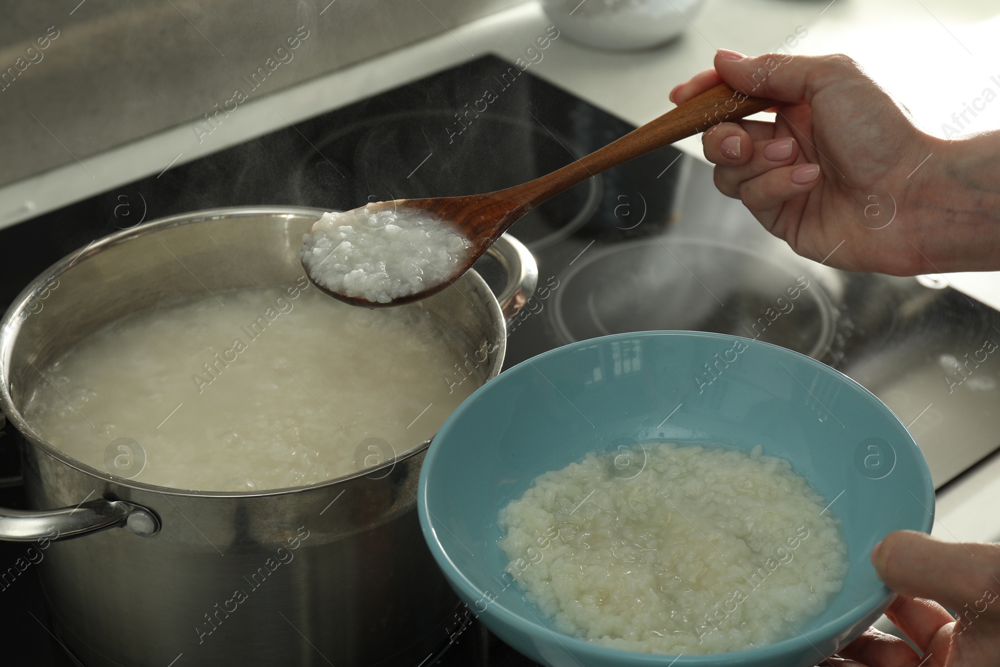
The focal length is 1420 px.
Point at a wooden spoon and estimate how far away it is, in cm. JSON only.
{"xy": [530, 195], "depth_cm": 66.9}
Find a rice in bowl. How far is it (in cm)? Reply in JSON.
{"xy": [676, 548], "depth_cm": 57.0}
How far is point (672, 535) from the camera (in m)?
0.578
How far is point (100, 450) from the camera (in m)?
0.681
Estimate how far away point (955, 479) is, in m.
0.710
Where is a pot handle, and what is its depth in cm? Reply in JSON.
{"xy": [515, 273], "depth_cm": 69.0}
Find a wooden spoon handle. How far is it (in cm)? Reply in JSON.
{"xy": [647, 139], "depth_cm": 66.8}
